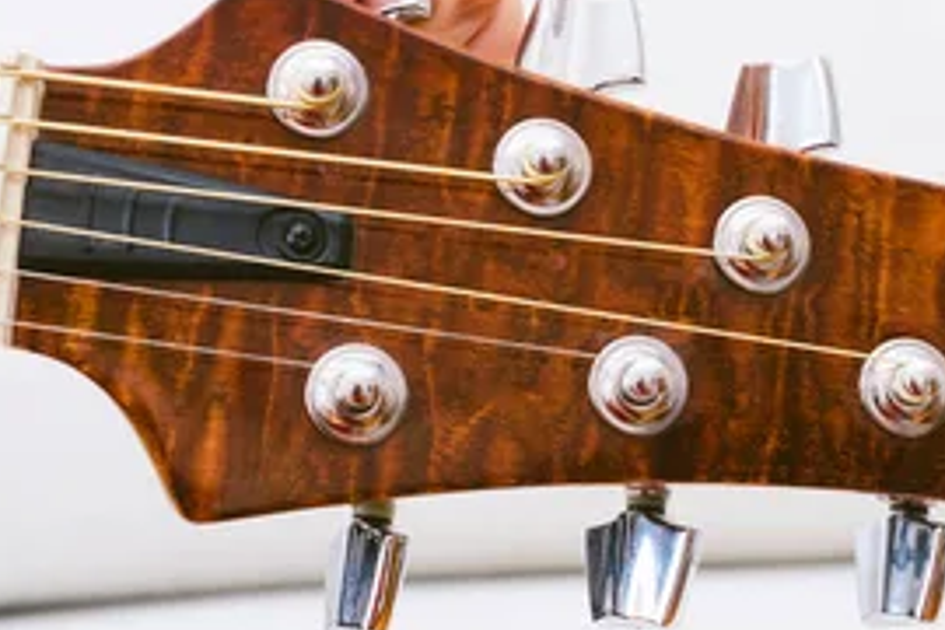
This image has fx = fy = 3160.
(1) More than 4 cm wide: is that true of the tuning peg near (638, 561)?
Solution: No.
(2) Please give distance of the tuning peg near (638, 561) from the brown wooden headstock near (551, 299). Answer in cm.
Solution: Approximately 4.2 cm.
